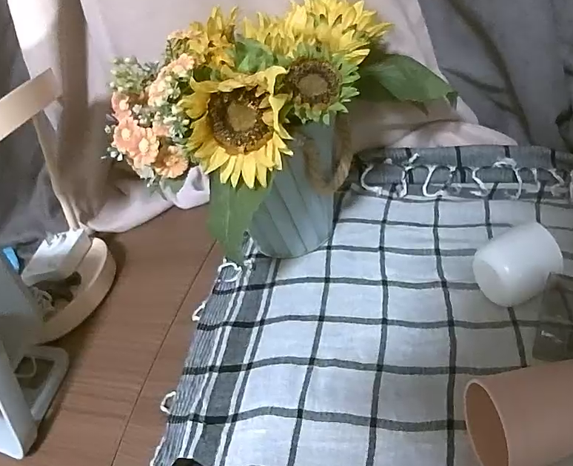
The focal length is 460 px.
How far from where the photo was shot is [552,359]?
31.9 cm

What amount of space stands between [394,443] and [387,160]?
1.204 feet

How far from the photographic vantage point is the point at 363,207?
22.29 inches

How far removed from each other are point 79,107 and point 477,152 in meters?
0.58

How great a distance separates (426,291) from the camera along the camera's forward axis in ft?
1.40

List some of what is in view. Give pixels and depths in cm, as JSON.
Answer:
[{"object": "white cup", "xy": [516, 264], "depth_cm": 35.4}, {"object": "pink cup", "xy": [545, 414], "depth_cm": 22.9}]

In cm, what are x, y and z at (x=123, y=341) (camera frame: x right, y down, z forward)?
(-19.0, 11.3, 48.7)

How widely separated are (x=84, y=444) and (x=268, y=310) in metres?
0.23

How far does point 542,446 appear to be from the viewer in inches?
8.81

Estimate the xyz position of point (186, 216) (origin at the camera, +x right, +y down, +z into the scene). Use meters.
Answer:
(-0.150, -0.028, 0.674)

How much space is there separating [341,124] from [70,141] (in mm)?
444

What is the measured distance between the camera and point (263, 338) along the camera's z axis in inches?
16.86

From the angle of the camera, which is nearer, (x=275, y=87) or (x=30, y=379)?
(x=275, y=87)

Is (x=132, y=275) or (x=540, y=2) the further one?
(x=132, y=275)

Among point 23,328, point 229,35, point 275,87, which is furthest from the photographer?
point 23,328

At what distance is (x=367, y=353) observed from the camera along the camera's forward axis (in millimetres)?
382

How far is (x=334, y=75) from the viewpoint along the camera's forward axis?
1.160 ft

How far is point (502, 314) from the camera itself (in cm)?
37.8
